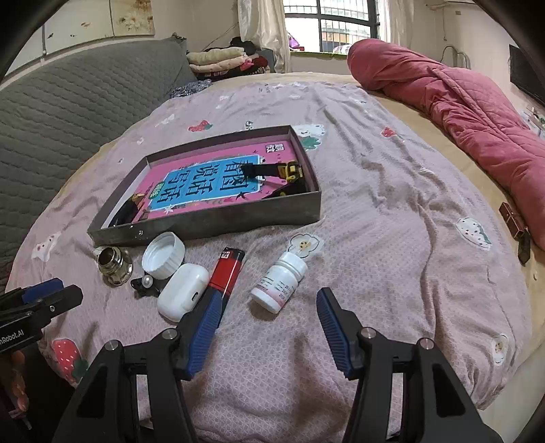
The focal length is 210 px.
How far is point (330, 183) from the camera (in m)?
0.259
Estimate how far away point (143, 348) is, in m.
0.066
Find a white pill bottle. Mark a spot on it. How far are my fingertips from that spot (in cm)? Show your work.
Where the fingertips would meet: at (272, 296), depth ≈ 12.9 cm
White pill bottle: at (282, 277), depth ≈ 15.7 cm
Ahead = object depth − fingertip depth = 15.7 − 12.9 = 2.8 cm
Right of the fingertips ≈ 0.8 cm
Down from the fingertips ≈ -0.7 cm
Total distance = √(ahead² + right² + down²) = √(2.8² + 0.8² + (-0.7)²) = 3.0 cm
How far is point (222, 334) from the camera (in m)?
0.151
